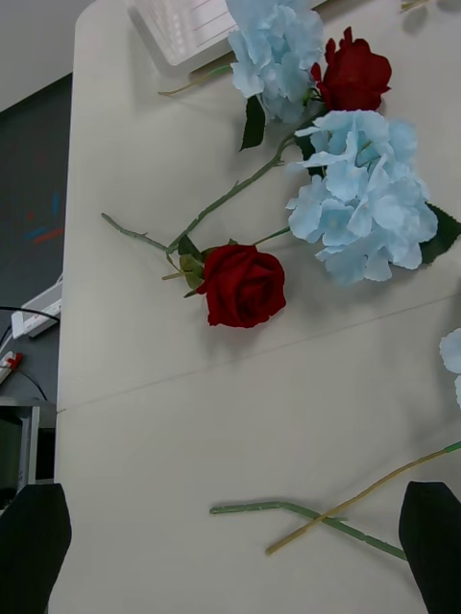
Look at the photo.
<question>Scanning this photo from bottom to top, which of the red rose at pixel (245, 286) or the blue hydrangea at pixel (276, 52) do you reach last?</question>
<answer>the blue hydrangea</answer>
<question>After a quarter turn clockwise of the image, which of the red rose at pixel (245, 286) or the blue hydrangea lies closer to the right edge?</question>
<answer>the blue hydrangea</answer>
